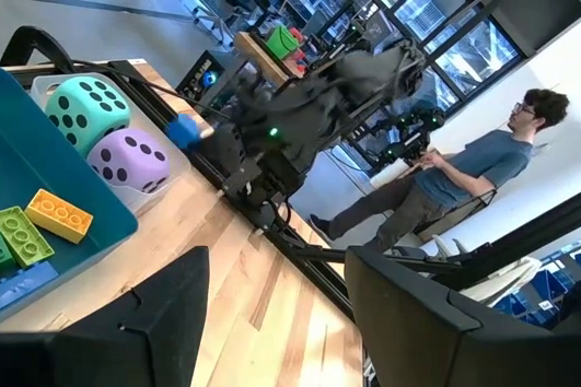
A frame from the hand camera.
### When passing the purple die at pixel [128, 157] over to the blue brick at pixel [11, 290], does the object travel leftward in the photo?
Yes.

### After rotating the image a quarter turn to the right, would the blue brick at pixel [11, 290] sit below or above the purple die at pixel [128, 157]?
Above.

